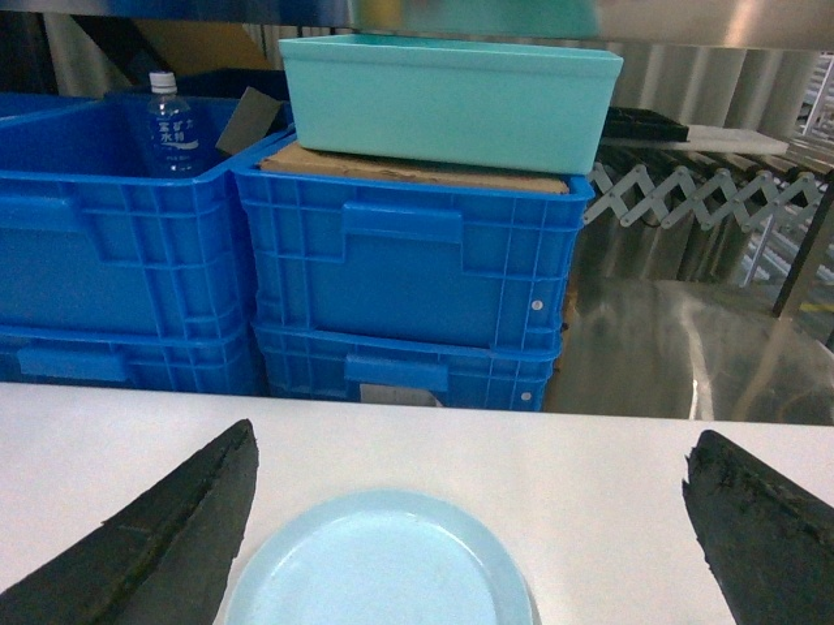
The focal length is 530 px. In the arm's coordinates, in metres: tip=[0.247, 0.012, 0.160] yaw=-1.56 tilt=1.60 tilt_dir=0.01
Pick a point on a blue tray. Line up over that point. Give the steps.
Blue tray: pixel (379, 567)
Spot straight below the gripper: below the image
Gap right in the image: about -0.035 m
Gap up in the image: about 0.155 m
Image right, in the arm's axes = (cos(yaw), sin(yaw)) = (cos(-1.56), sin(-1.56)) = (0.011, -1.000)
Image up, in the arm's axes = (-sin(yaw), cos(yaw)) = (1.000, 0.011)
Move = gap right * image right + gap up * image up = -0.035 * (0.011, -1.000) + 0.155 * (1.000, 0.011) = (0.155, 0.037) m
New position = tip + move = (0.247, 0.012) + (0.155, 0.037) = (0.402, 0.049) m
Length of the move = sqrt(0.155^2 + 0.037^2) = 0.159 m
Already lined up (within 0.02 m)? 0.159 >= 0.02, so no
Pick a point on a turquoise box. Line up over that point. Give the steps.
Turquoise box: pixel (450, 98)
Spot straight below the gripper: below the image
Gap right in the image: about 0.009 m
Gap up in the image: about 0.442 m
Image right, in the arm's axes = (cos(yaw), sin(yaw)) = (cos(-1.56), sin(-1.56)) = (0.011, -1.000)
Image up, in the arm's axes = (-sin(yaw), cos(yaw)) = (1.000, 0.011)
Move = gap right * image right + gap up * image up = 0.009 * (0.011, -1.000) + 0.442 * (1.000, 0.011) = (0.442, -0.004) m
New position = tip + move = (0.247, 0.012) + (0.442, -0.004) = (0.689, 0.008) m
Length of the move = sqrt(0.442^2 + (-0.004)^2) = 0.442 m
Already lined up (within 0.02 m)? 0.442 >= 0.02, so no
